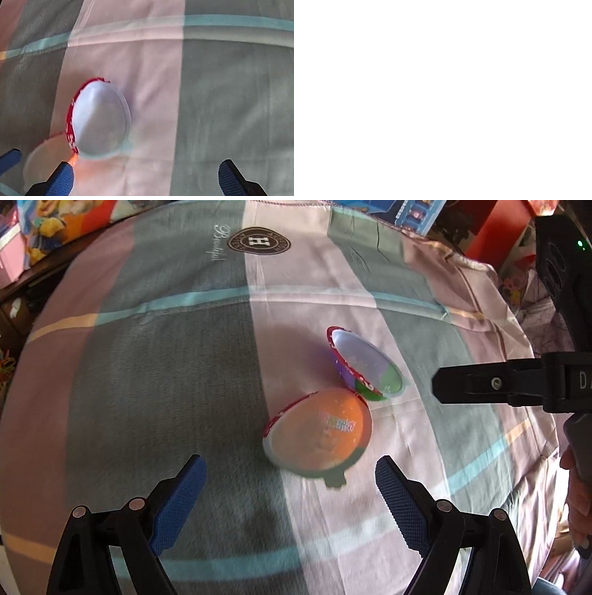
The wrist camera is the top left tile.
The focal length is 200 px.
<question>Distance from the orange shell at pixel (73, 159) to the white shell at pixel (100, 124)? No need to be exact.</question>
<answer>4 cm</answer>
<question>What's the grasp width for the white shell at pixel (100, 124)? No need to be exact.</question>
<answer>6 cm</answer>
